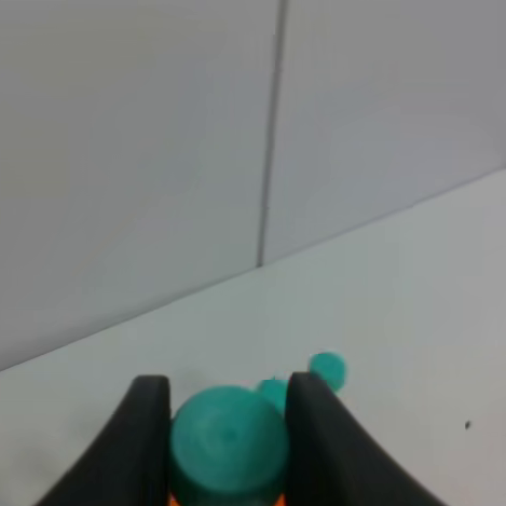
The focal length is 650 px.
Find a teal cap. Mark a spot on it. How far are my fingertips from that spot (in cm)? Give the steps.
Where the fingertips would meet: at (229, 422), depth ≈ 12.4 cm
Teal cap: at (229, 434), depth ≈ 11.0 cm
Forward = object depth - fingertip depth = 11.0 - 12.4 = -1.4 cm
Right of the fingertips ≈ 0.0 cm
Down from the fingertips ≈ -0.1 cm
Straight-line distance = √(forward² + right² + down²) = √((-1.4)² + 0.0² + (-0.1)²) = 1.4 cm
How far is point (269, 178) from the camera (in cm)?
58.2
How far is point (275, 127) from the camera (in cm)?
54.8
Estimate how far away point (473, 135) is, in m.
0.712
